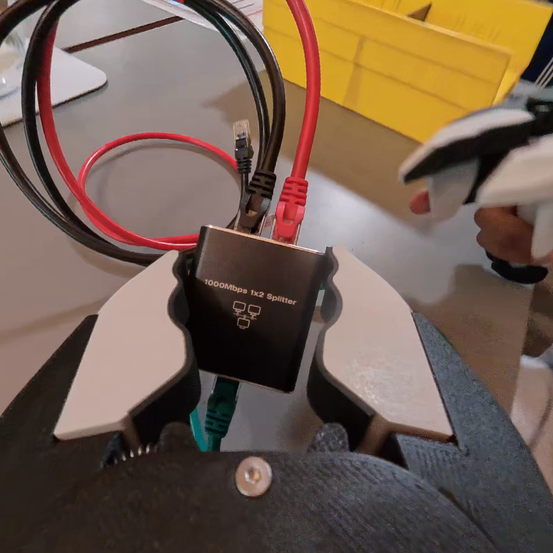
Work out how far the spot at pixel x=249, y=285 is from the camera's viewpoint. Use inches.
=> ~5 inches.
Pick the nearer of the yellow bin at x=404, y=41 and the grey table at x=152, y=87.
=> The yellow bin.
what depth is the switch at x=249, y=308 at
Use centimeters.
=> ~12 centimeters.
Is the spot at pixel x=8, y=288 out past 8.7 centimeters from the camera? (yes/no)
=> Yes.
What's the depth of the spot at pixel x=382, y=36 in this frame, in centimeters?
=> ~31 centimeters.
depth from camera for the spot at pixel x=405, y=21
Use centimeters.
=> ~28 centimeters.
